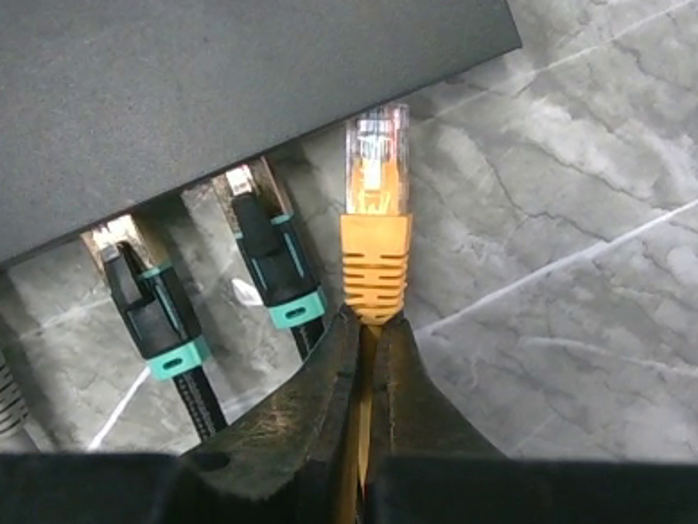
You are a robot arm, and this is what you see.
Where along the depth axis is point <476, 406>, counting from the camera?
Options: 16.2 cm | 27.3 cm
16.2 cm

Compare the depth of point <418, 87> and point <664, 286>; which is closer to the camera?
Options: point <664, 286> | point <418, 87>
point <418, 87>

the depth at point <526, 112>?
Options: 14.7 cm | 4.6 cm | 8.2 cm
14.7 cm

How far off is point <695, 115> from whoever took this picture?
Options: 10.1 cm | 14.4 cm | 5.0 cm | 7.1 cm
14.4 cm

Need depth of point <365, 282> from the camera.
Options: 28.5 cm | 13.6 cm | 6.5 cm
13.6 cm

